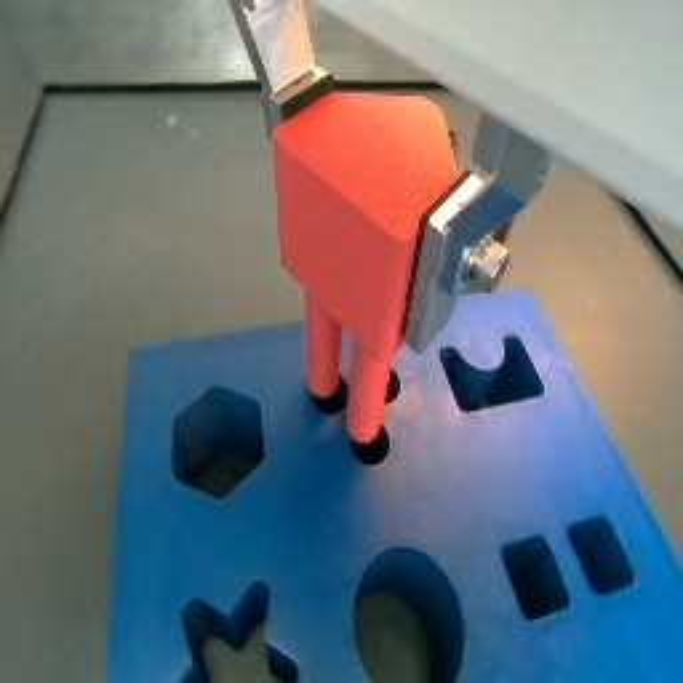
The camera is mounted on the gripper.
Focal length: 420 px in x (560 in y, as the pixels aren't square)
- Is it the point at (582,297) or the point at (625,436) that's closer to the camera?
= point at (625,436)
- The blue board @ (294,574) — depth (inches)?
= 6.3
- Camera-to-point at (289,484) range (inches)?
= 7.0
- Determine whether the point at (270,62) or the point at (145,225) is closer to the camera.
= point at (270,62)
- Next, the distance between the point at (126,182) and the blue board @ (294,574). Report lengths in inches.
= 11.6
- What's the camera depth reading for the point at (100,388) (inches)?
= 9.8
